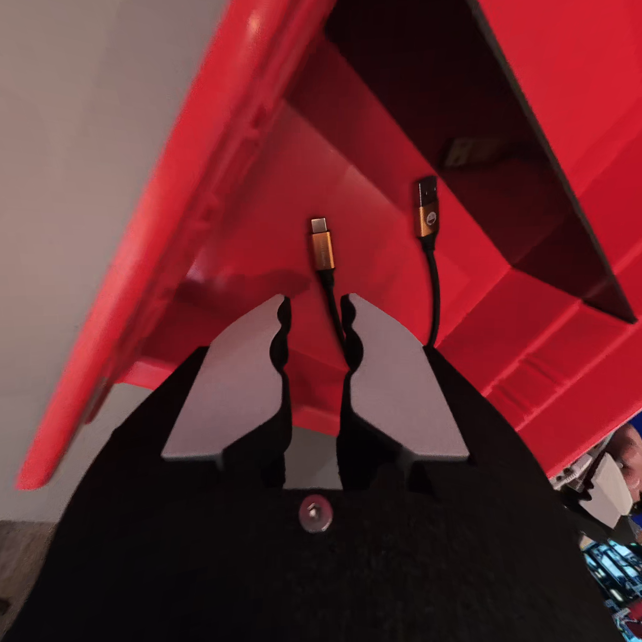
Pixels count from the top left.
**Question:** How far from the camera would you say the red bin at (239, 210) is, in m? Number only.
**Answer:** 0.13

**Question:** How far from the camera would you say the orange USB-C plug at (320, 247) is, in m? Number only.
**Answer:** 0.15

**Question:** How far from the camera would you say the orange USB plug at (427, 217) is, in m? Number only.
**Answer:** 0.16

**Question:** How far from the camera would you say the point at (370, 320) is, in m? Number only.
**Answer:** 0.11

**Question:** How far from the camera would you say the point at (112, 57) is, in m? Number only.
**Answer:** 0.10

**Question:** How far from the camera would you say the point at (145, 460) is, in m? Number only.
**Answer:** 0.06

